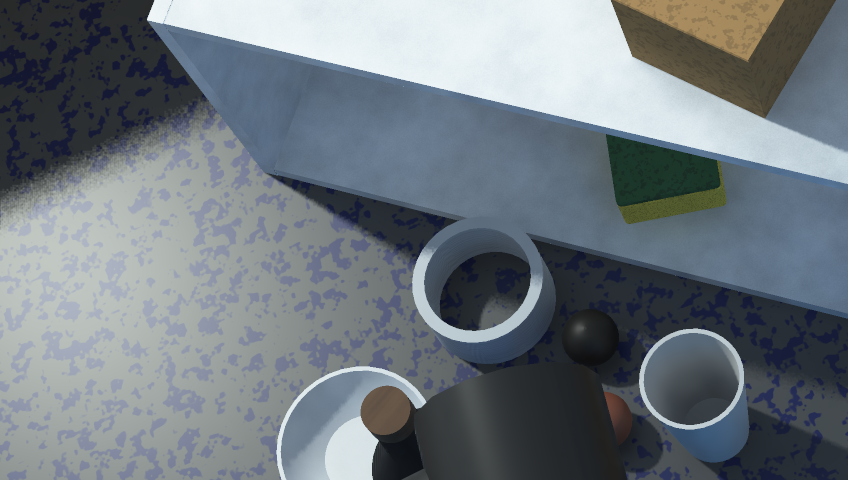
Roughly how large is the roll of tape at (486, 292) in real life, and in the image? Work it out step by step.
Real size ≈ 10.3 cm
Opposite edges: (444, 229), (525, 351)
Apparent size = √((525 − 444)² + (351 − 229)²) = 146 px
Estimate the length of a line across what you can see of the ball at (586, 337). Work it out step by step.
Real size ≈ 3.8 cm
Opposite edges: (562, 337), (618, 337)
Apparent size = 618 − 562 = 56 px
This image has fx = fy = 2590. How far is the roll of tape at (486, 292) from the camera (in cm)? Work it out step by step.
Distance from the camera = focal length × real size ÷ apparent size = 2590 × 10.3 ÷ 146 = 182.7 cm
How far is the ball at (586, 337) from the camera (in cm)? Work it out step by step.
Distance from the camera = focal length × real size ÷ apparent size = 2590 × 3.8 ÷ 56 = 175.8 cm
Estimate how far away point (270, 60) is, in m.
1.856
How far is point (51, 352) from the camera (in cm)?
191.2
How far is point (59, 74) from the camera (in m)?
1.995
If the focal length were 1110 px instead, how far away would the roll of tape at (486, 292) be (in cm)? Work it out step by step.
Distance from the camera = focal length × real size ÷ apparent size = 1110 × 10.3 ÷ 146 = 78.3 cm
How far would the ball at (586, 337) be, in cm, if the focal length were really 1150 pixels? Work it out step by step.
Distance from the camera = focal length × real size ÷ apparent size = 1150 × 3.8 ÷ 56 = 78.0 cm
